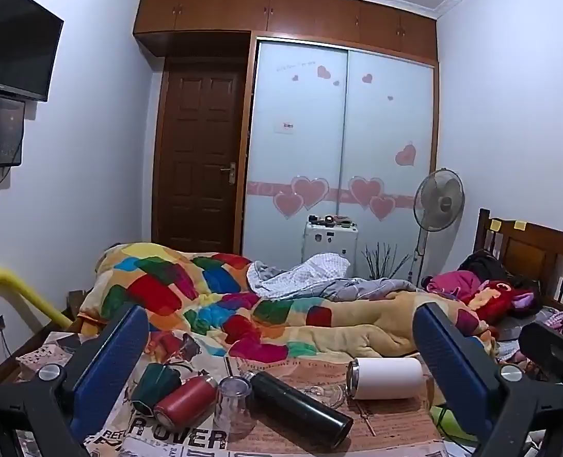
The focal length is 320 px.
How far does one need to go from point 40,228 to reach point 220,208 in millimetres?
1810

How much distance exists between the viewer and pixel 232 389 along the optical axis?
457 millimetres

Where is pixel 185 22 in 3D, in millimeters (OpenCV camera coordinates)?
(-772, -1628, 2057)

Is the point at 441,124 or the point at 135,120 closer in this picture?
the point at 441,124

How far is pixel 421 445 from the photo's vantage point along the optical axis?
408 mm

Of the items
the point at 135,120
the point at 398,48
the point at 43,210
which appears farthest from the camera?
the point at 135,120

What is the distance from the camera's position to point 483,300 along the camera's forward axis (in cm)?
109.7

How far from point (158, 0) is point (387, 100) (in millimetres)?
2094

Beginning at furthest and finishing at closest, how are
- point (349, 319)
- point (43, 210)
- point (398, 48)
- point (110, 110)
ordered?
point (398, 48) → point (110, 110) → point (43, 210) → point (349, 319)

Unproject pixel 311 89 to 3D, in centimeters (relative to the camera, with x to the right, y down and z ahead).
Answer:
(23.0, -106.1, 226.0)

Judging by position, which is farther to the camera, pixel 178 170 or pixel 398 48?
pixel 178 170

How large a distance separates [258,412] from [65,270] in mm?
1701

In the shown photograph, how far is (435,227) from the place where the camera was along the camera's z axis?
1956 mm

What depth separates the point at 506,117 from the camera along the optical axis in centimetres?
143.4

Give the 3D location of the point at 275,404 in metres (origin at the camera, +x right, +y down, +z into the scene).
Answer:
(-0.010, 0.295, 0.472)

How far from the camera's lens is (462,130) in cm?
195.9

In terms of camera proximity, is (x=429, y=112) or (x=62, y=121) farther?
(x=429, y=112)

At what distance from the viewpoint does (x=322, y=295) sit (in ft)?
3.596

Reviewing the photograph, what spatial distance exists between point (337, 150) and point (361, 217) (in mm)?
556

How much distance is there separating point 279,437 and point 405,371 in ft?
0.843

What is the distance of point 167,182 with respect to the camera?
2.932 m

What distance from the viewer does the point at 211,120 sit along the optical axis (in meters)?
2.840

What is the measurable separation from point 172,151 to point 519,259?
2.924 m
